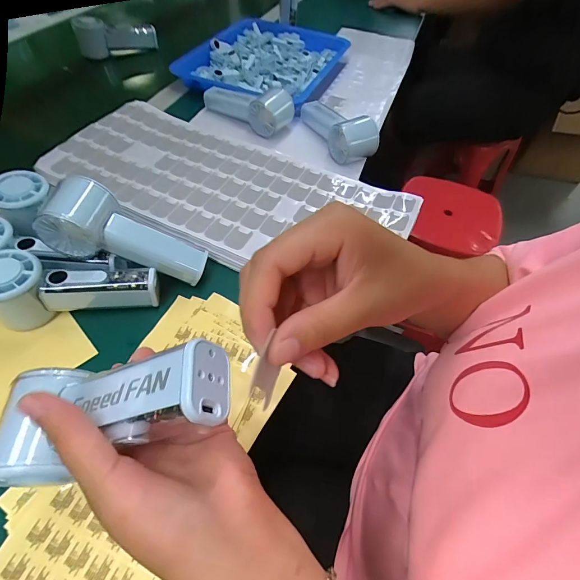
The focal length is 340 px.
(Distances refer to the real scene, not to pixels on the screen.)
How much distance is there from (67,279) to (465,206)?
35.67 inches

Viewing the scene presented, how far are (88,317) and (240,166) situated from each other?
10.99 inches

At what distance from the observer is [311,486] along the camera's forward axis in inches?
16.25

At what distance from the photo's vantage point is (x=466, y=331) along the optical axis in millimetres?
255

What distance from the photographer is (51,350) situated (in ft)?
1.071

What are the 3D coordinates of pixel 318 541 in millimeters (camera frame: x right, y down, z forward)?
(32, 277, 376)

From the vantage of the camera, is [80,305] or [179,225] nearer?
[80,305]

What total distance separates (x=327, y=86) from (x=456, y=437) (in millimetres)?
704

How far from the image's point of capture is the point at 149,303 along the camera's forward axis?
1.146 feet

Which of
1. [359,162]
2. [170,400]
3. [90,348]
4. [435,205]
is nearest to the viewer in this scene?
[170,400]

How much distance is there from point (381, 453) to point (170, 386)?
0.922 ft

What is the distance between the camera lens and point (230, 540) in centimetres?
14.9

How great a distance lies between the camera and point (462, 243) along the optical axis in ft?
2.878

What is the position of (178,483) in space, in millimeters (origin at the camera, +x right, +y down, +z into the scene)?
(-53, 92, 162)

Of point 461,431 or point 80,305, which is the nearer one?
point 461,431

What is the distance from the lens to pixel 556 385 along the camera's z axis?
0.183m

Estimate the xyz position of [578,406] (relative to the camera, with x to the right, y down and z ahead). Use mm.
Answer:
(146, 59, 172)

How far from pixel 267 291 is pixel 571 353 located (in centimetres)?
16.9

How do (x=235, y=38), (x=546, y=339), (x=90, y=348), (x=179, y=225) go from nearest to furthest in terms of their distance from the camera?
(x=546, y=339)
(x=90, y=348)
(x=179, y=225)
(x=235, y=38)

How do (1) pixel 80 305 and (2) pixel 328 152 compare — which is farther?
(2) pixel 328 152

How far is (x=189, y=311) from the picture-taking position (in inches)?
14.00

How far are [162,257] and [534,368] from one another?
31.8 cm

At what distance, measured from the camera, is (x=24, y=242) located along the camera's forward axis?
339 mm
